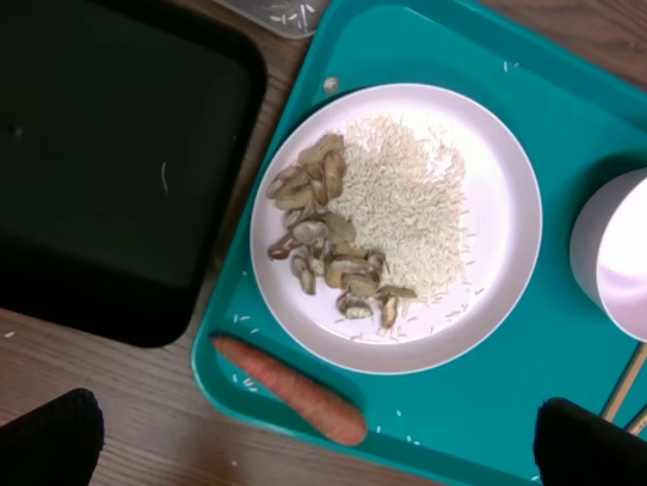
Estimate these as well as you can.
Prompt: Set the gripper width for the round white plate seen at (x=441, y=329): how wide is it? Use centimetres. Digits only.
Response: 18.6

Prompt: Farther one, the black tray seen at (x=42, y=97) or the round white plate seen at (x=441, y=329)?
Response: round white plate

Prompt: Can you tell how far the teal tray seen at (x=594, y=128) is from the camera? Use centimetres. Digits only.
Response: 30.2

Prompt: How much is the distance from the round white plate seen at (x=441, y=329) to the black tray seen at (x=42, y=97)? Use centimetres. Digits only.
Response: 29.3

